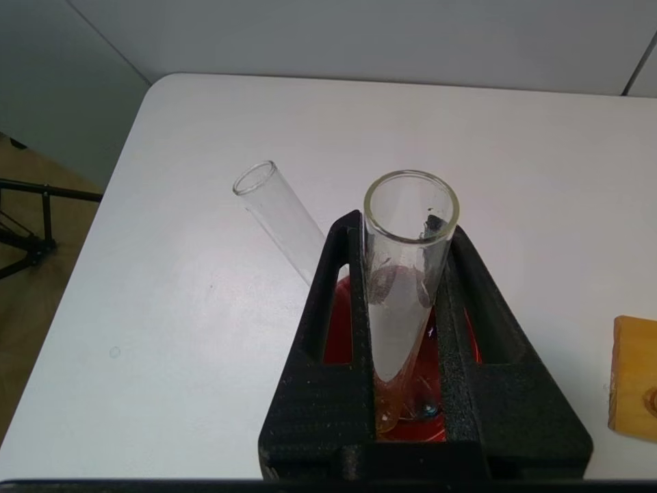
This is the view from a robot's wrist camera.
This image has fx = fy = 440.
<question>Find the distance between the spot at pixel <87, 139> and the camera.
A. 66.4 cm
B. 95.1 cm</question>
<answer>A. 66.4 cm</answer>
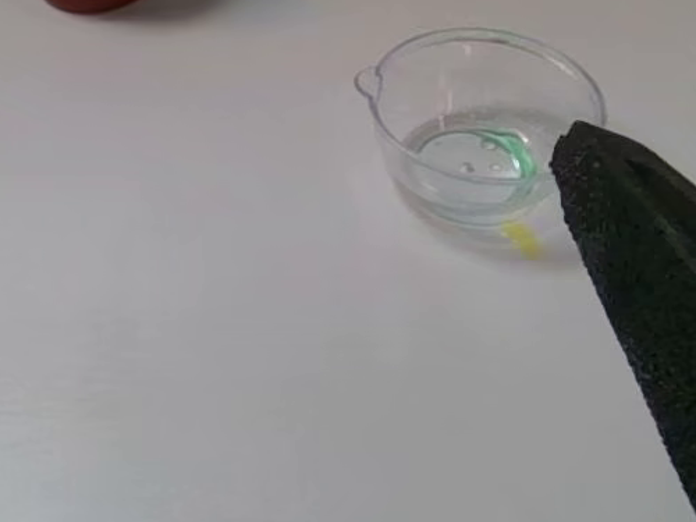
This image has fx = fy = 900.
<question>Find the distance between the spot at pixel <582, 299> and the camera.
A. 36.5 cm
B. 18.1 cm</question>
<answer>A. 36.5 cm</answer>
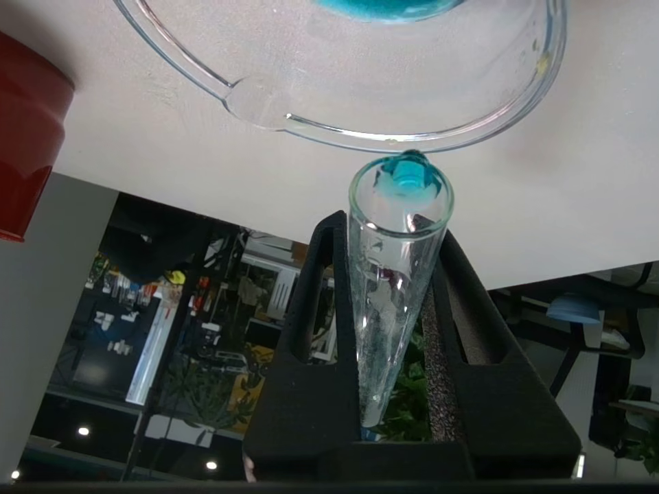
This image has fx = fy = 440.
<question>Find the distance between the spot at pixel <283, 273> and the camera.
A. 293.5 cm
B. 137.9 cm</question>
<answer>A. 293.5 cm</answer>
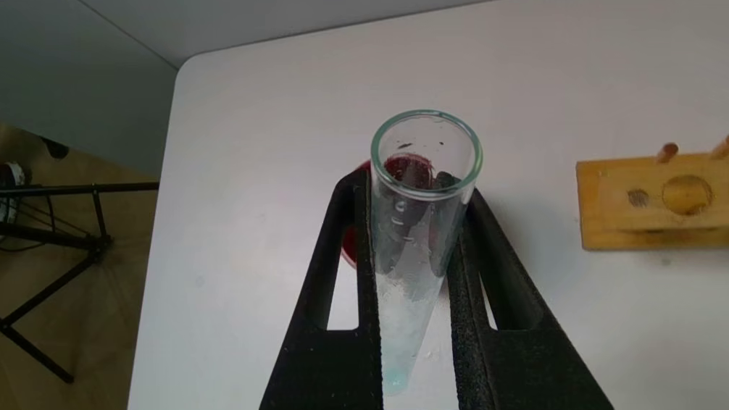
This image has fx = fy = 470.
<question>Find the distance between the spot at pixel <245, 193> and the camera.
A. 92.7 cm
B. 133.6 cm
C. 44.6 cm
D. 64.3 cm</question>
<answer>C. 44.6 cm</answer>
